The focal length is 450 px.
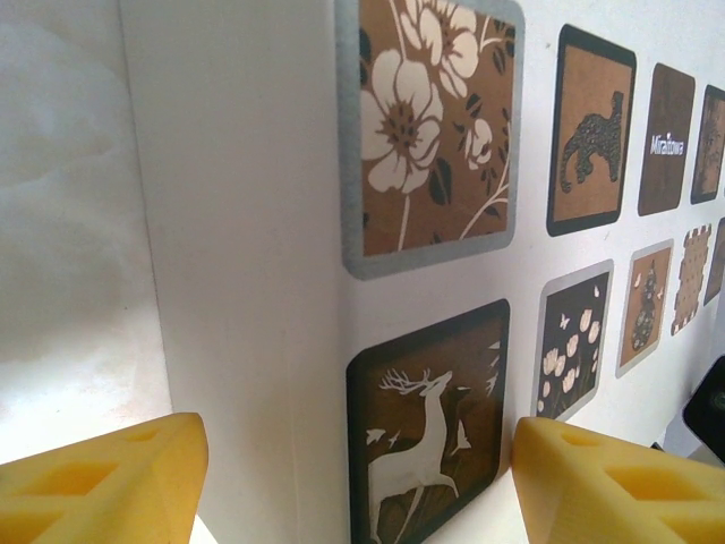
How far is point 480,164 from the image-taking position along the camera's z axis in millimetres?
71

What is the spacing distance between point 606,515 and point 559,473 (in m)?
0.013

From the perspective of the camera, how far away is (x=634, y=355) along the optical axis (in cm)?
13.8

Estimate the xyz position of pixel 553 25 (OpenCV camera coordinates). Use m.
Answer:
(0.035, -0.044, 0.078)

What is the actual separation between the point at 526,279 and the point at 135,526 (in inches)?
3.10

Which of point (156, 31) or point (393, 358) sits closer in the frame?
point (393, 358)

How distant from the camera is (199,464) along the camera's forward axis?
9.2 cm

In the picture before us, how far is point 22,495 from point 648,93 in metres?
0.150

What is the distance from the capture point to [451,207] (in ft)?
0.226

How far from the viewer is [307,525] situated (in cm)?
7.4

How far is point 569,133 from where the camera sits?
0.287ft

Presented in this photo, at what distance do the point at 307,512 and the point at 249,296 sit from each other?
37 millimetres

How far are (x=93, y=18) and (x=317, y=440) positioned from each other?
10.8cm

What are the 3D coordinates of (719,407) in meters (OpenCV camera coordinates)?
(0.160, 0.058, 0.193)

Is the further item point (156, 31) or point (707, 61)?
point (707, 61)

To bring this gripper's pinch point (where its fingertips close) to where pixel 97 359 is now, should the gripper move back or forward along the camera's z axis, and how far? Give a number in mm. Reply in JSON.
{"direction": "forward", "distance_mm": 22}

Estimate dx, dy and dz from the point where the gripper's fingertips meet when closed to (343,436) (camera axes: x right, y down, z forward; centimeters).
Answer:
(-0.2, -1.1, -3.0)

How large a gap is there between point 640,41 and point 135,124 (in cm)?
12.0

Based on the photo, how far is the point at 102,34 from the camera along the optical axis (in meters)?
0.105

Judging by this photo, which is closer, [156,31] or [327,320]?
[327,320]

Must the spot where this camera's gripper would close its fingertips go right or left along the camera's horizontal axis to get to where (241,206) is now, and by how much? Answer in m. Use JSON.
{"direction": "left", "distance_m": 0.019}

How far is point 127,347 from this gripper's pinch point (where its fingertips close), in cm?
6.9

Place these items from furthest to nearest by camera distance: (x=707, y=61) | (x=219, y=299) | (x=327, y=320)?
1. (x=707, y=61)
2. (x=219, y=299)
3. (x=327, y=320)

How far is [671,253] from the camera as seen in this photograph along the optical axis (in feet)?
0.479

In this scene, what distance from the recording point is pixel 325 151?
0.057m

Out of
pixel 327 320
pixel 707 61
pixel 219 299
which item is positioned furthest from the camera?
pixel 707 61

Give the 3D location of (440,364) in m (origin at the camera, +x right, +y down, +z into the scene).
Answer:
(0.014, 0.014, 0.073)
